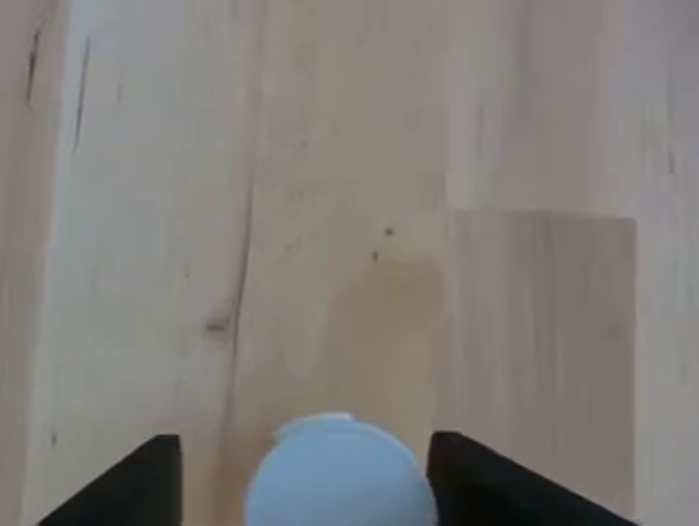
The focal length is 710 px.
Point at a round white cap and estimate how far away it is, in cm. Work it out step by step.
Location: (339, 516)
Edges: (244, 516), (435, 516)
Span in pixels = 435 − 244 = 191 px
Real span ≈ 2.5 cm
Depth = focal length × real span ÷ span in pixels = 710 × 2.5 ÷ 191 = 9.3 cm
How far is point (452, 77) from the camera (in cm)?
16.2
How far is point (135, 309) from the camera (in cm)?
15.7
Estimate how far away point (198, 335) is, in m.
0.16
